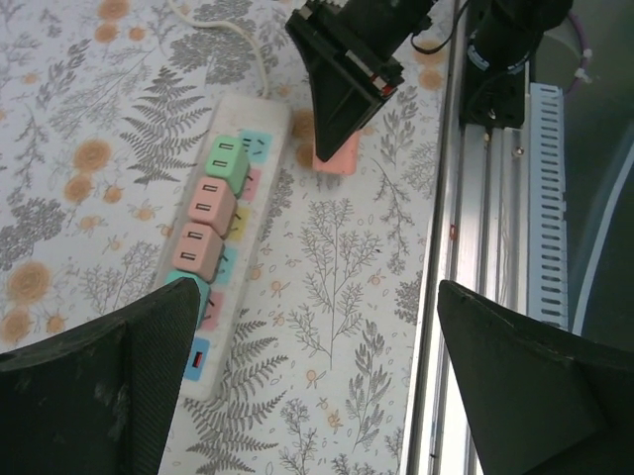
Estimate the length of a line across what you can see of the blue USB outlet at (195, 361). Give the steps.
True size ≈ 3.4 cm
Edges: (190, 379), (203, 338)
Apparent size = sqrt((203 - 190)^2 + (379 - 338)^2) = 43 px
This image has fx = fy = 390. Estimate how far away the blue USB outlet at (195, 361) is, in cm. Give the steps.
Distance from the camera = focal length * true size / apparent size = 390 * 3.4 / 43 = 30.8 cm
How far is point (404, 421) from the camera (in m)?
0.338
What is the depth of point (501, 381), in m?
0.095
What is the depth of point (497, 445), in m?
0.097
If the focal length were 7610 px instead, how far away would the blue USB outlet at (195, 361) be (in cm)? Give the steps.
Distance from the camera = focal length * true size / apparent size = 7610 * 3.4 / 43 = 601.7 cm
